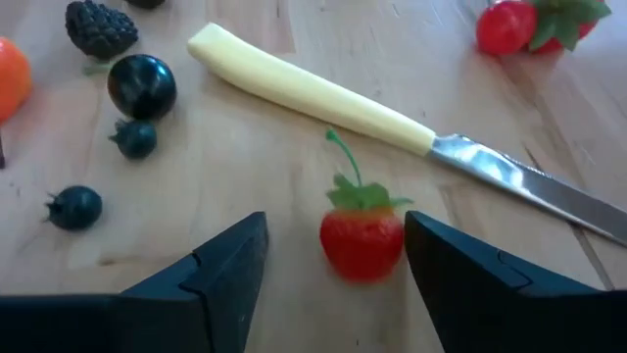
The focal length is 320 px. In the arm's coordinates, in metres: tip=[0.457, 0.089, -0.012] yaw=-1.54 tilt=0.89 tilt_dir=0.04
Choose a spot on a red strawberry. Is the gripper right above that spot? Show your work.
Red strawberry: pixel (362, 226)
Spot straight below the gripper: (341, 228)
Gap right in the picture ≈ 0.005 m
Gap up in the picture ≈ -0.005 m
Picture right, in the arm's axes = (cos(yaw), sin(yaw)) = (cos(-1.54), sin(-1.54)) = (0.031, -1.000)
Picture up, in the arm's axes = (-sin(yaw), cos(yaw)) = (1.000, 0.031)
Move = gap right × picture right + gap up × picture up = 0.005 × (0.031, -1.000) + (-0.005) × (1.000, 0.031) = (-0.005, -0.005) m
Target = tip + move = (0.457, 0.089) + (-0.005, -0.005) = (0.452, 0.084) m
Length of the move = √((-0.005)² + (-0.005)²) = 0.007 m
Lined up (within 0.02 m)? 0.007 < 0.02, so yes
